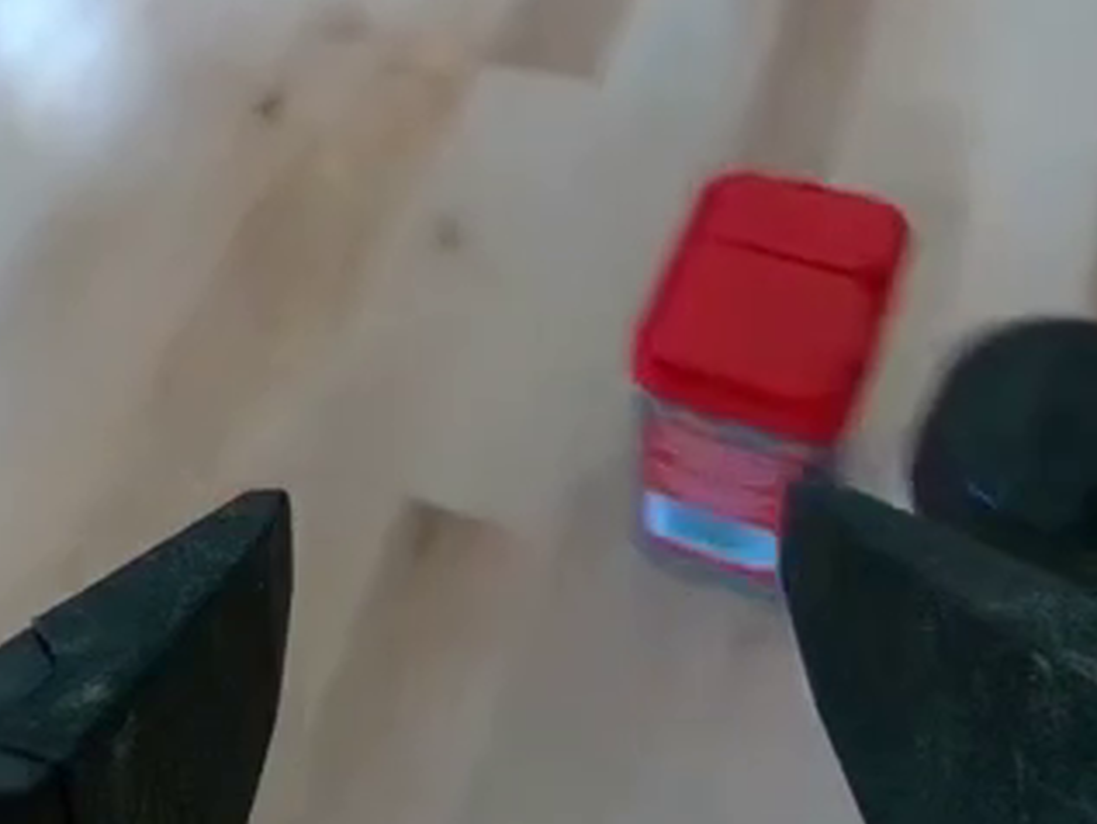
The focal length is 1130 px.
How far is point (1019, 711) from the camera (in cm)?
6.8
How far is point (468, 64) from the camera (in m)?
0.422
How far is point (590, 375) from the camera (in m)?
0.326
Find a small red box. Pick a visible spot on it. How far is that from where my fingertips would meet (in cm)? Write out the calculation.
Where the fingertips would meet: at (526, 536), depth ≈ 11.0 cm
Small red box: at (773, 296), depth ≈ 23.1 cm
Ahead = object depth − fingertip depth = 23.1 − 11.0 = 12.1 cm
Right of the fingertips ≈ 6.2 cm
Down from the fingertips ≈ -2.8 cm
Total distance = √(ahead² + right² + down²) = √(12.1² + 6.2² + (-2.8)²) = 13.9 cm
